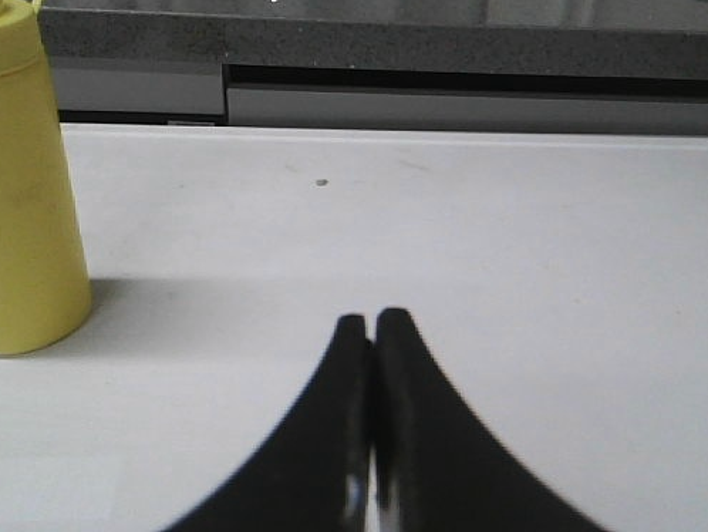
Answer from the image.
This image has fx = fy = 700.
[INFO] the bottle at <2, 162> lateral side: left
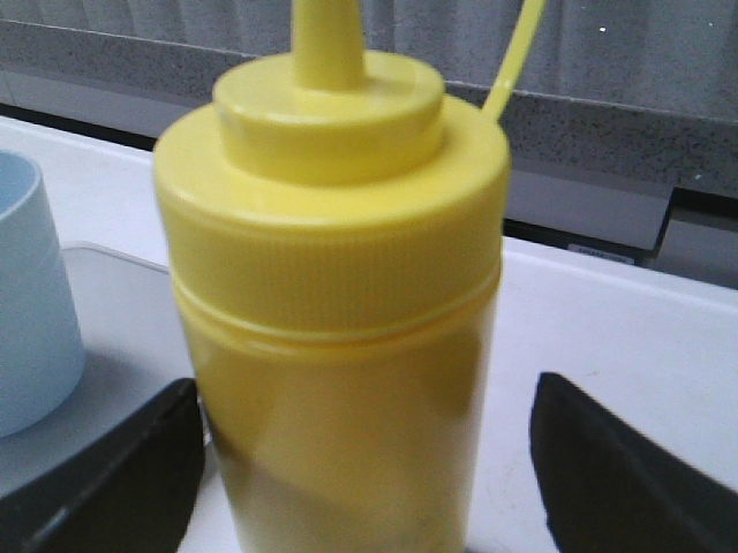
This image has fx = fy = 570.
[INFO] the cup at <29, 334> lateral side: left
